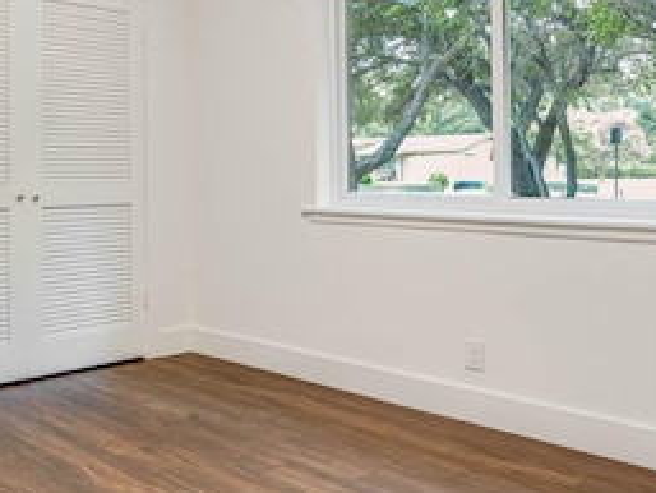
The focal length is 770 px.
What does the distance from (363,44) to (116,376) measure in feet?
6.80

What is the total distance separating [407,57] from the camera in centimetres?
374

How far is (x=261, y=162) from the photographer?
161 inches

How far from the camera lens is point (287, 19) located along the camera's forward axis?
393cm

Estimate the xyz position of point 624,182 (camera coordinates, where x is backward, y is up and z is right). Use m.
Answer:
(-3.20, 0.25, 1.06)

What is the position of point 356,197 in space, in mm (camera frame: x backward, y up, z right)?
(-3920, 246, 113)

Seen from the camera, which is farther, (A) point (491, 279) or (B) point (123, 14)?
(B) point (123, 14)

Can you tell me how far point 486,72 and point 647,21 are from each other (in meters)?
0.63

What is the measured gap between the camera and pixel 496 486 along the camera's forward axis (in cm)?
277

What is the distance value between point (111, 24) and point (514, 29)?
6.55ft

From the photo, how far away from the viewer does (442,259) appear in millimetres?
3496

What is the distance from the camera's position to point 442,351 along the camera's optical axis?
11.5ft

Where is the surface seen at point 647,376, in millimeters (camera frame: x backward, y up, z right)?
(-3037, -439, 1064)

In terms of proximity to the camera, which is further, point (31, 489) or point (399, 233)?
point (399, 233)

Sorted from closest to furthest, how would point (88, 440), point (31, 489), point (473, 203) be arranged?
point (31, 489) → point (88, 440) → point (473, 203)

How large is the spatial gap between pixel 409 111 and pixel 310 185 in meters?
0.59

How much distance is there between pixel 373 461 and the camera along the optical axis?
2918 millimetres

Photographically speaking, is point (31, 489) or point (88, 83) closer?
point (31, 489)

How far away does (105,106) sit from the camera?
3.96m

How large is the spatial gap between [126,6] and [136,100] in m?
0.52

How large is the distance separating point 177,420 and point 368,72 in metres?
1.89

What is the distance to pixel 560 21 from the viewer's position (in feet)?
10.8

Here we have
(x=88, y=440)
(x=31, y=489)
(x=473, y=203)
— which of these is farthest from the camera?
(x=473, y=203)
